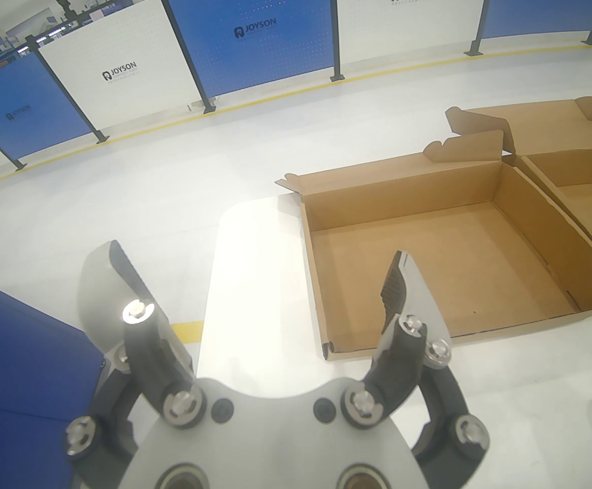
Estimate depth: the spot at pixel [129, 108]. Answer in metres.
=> About 2.688 metres from the camera.
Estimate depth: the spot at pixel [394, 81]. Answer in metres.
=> About 2.394 metres from the camera.
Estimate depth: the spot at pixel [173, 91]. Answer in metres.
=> About 2.621 metres from the camera.
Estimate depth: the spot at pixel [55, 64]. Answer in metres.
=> About 2.169 metres from the camera.
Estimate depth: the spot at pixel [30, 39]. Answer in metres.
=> About 1.956 metres from the camera.
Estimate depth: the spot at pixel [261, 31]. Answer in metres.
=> About 2.269 metres from the camera.
